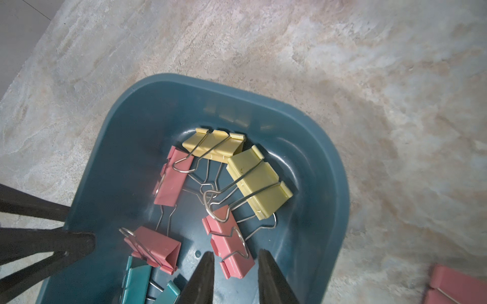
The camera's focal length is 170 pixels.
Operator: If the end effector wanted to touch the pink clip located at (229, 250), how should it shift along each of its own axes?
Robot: 0.006 m left, 0.028 m down, 0.026 m forward
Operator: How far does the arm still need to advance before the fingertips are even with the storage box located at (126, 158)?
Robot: 0.065 m
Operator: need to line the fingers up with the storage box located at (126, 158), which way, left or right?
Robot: Left
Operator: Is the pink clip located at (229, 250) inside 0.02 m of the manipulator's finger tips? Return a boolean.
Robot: False
